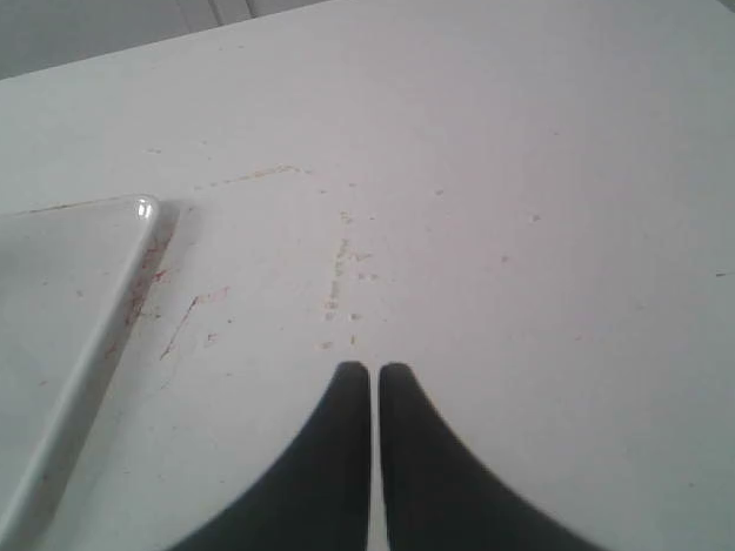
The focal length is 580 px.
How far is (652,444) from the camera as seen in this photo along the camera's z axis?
0.775 feet

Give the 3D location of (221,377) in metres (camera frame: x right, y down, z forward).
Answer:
(-0.077, 0.054, 0.308)

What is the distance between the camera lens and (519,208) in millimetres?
345

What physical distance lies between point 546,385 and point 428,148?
0.20 m

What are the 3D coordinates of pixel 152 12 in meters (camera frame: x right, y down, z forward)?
(-0.295, -0.362, 0.787)

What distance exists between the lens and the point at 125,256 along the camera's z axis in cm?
39.9

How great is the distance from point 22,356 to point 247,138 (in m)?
0.23

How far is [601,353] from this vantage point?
266 millimetres

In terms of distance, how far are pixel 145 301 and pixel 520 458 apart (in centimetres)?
24.2

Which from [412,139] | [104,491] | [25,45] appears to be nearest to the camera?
[104,491]

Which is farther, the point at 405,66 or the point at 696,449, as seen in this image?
the point at 405,66

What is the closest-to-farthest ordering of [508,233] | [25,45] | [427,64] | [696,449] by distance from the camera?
[696,449]
[508,233]
[427,64]
[25,45]

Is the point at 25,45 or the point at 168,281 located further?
the point at 25,45

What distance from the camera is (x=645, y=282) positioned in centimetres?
28.8

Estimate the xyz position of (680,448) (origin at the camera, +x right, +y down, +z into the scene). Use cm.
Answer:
(12.3, 6.8, 23.3)

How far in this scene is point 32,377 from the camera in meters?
0.34

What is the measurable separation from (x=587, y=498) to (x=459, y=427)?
0.187 feet

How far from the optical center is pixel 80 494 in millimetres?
278

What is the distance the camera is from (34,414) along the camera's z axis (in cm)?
31.9

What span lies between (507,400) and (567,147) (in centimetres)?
19.1

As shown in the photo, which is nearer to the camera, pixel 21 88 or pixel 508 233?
pixel 508 233

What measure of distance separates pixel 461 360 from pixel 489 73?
27.9cm

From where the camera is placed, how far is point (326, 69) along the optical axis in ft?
1.76
